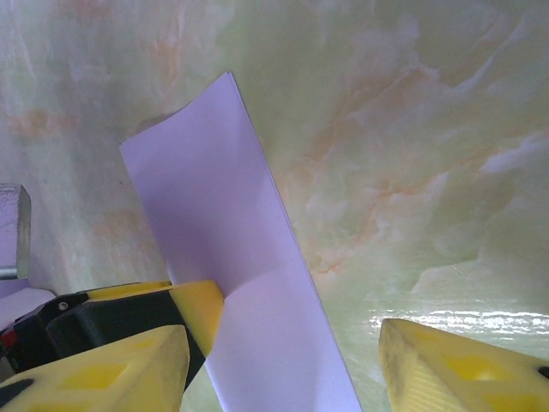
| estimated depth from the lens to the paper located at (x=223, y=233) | 184 mm |
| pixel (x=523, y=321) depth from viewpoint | 100 mm |
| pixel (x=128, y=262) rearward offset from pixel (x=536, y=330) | 179 mm |
